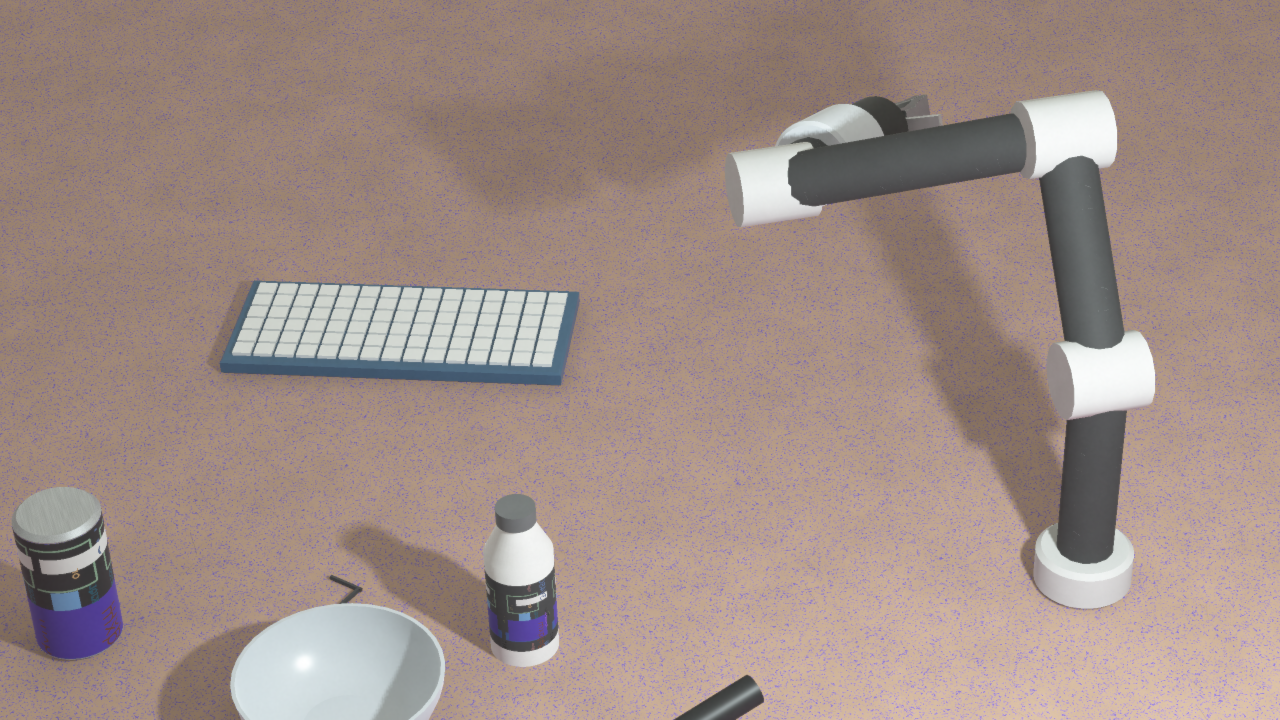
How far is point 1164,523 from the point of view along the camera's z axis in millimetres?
2068

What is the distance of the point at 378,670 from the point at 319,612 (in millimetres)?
62

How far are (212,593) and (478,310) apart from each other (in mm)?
411

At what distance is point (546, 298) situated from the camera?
233.3 centimetres

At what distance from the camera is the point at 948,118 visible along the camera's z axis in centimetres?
260.2

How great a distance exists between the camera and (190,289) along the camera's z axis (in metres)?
2.387

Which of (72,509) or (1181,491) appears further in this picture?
(1181,491)

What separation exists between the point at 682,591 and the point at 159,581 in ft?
1.355

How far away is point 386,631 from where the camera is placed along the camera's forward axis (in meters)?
1.933

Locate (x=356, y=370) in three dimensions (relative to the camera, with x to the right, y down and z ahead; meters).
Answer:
(-0.247, 0.009, 2.258)

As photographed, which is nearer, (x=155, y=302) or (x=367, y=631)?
(x=367, y=631)

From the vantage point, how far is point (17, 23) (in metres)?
2.830

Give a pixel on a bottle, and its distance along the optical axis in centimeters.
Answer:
(520, 585), 190.6 centimeters

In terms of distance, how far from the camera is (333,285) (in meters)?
2.355

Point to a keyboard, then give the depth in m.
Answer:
[403,332], 2.290 m

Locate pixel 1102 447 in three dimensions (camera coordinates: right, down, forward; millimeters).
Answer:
(341, 64, 1912)

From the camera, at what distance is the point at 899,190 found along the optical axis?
1.939m

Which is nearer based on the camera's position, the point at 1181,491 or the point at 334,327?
the point at 1181,491

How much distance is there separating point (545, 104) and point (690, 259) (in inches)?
12.99
